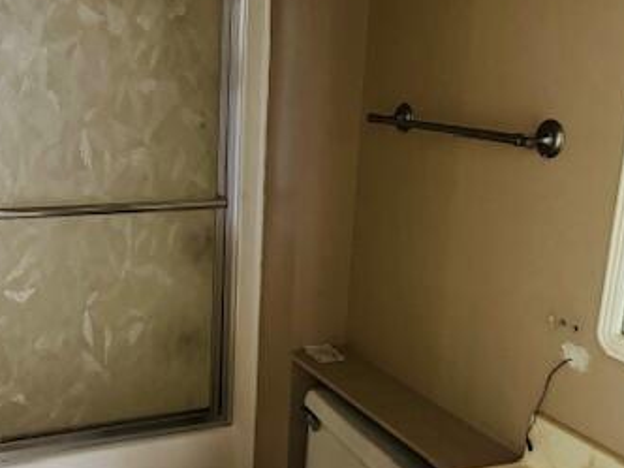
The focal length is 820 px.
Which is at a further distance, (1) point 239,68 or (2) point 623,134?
(1) point 239,68

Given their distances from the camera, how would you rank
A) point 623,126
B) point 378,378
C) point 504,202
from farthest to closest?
point 378,378 > point 504,202 > point 623,126

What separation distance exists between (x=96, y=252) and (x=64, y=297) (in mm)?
160

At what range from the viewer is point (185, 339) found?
8.11ft

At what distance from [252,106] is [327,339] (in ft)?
2.32

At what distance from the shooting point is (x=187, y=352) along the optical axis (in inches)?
97.7

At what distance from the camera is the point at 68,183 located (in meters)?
2.22

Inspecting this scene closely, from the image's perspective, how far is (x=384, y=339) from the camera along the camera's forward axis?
224 centimetres

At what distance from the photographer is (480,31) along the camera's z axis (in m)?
1.83

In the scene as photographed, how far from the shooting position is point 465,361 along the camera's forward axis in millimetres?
1921

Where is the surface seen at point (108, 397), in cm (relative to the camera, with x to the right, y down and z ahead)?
(-61, 49, 240)

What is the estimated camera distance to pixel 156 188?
2332mm

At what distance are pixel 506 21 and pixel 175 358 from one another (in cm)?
134

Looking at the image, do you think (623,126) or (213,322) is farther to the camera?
(213,322)

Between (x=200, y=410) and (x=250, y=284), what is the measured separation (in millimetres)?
445

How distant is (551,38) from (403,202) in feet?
2.01

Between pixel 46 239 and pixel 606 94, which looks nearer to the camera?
pixel 606 94

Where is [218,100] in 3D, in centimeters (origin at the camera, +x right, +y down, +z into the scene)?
(-26, -38, 232)

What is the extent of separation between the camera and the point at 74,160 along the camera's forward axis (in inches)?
87.6

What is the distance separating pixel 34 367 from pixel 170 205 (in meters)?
0.61

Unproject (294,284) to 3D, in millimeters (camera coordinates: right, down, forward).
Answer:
(-53, 145, 2351)

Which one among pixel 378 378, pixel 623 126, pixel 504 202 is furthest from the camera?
pixel 378 378

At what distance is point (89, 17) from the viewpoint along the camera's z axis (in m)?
2.19
